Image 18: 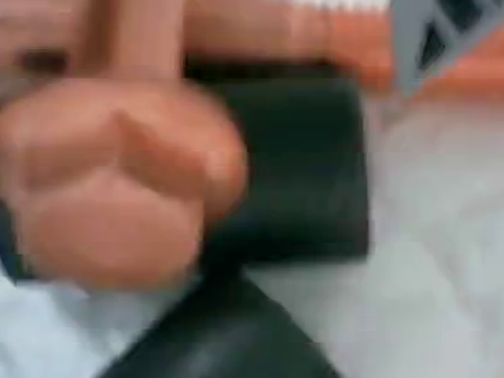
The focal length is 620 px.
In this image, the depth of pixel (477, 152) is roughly 5 inches.
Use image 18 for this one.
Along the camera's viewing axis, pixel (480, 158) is 5 inches out.
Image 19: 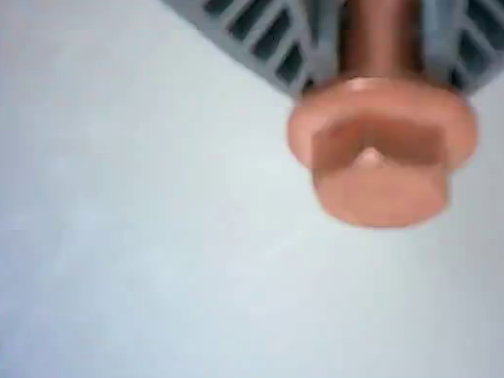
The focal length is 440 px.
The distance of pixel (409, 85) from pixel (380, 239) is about 4 inches.
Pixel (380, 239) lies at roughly 6 inches from the camera.
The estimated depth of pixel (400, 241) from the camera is 6 inches.
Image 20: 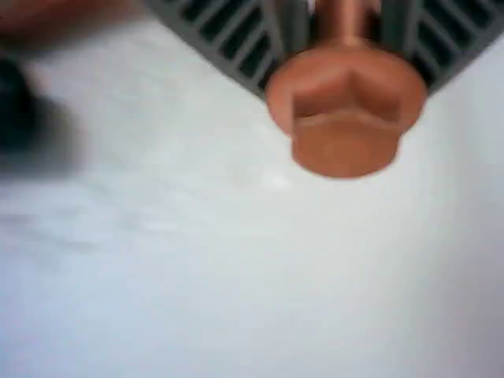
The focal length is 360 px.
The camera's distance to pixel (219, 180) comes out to 6 inches.
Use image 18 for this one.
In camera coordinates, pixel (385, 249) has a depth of 5 inches.
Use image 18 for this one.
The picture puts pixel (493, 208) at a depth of 5 inches.
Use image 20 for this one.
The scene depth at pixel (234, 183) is 6 inches.
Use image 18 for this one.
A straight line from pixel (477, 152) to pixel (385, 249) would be 1 inch long.
